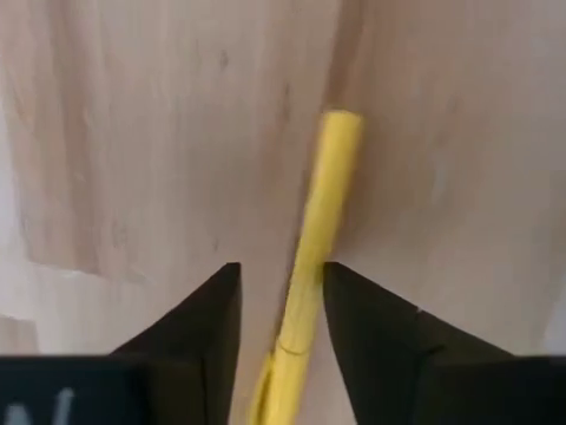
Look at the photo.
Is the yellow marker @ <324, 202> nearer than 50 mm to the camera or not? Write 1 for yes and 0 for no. 0
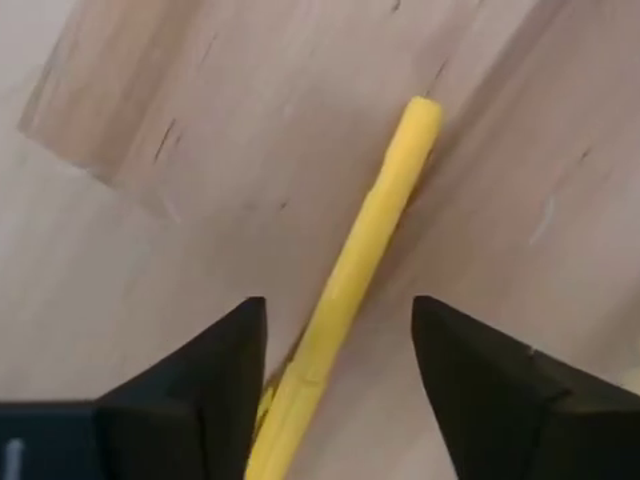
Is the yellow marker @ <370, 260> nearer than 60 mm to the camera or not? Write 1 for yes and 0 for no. 0
